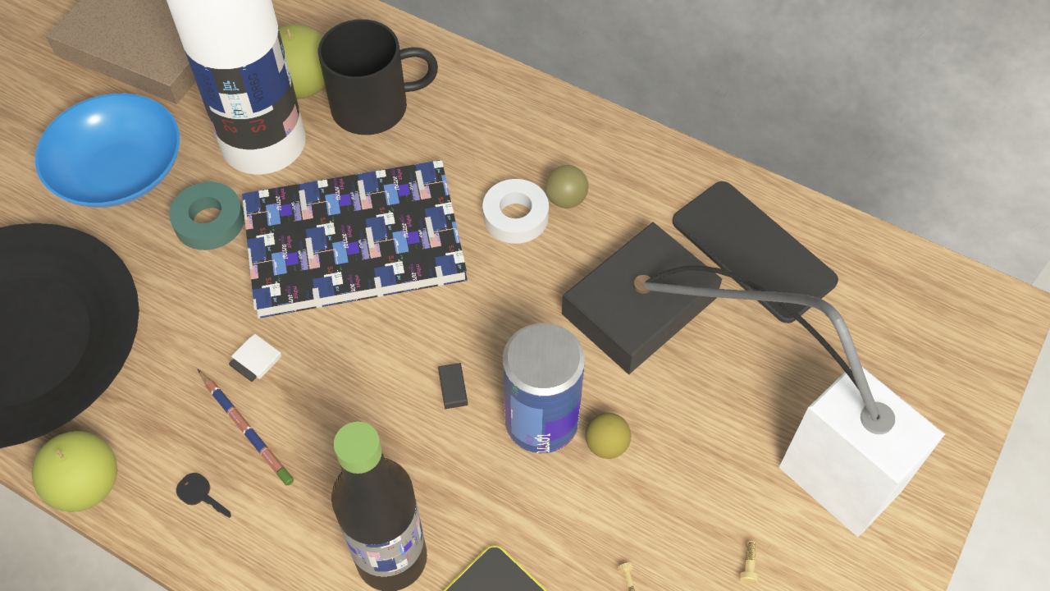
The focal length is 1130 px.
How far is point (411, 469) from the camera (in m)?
0.988
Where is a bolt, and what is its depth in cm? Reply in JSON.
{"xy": [750, 565], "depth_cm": 93.2}
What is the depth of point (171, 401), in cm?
102.2
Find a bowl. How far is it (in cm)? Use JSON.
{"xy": [107, 150], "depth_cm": 116.7}
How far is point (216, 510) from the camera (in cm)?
96.6
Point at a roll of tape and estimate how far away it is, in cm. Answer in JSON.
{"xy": [515, 226], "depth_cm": 109.9}
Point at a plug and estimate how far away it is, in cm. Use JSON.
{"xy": [254, 358], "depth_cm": 103.6}
